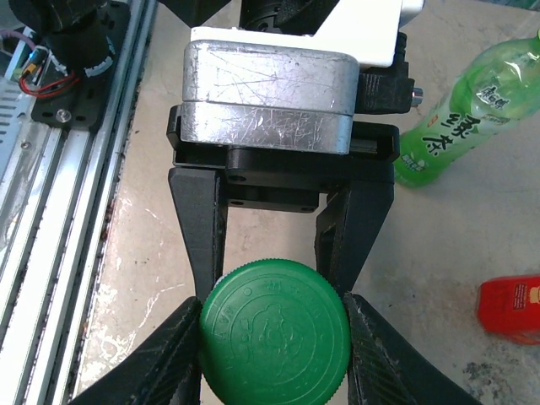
### Nudge the green bottle at (495,93) a little leftward in the picture: are the round green cap at (276,335) and the green bottle at (495,93) then further apart or closer together?
closer together

### Scanning the image column by column from left to right, which do you reach first, the orange-capped red bottle at (509,303) or the round green cap at (276,335)?
the round green cap

### If this image were projected onto a see-through screen, is the green bottle at (495,93) on the right or left for viewers behind the screen?
left

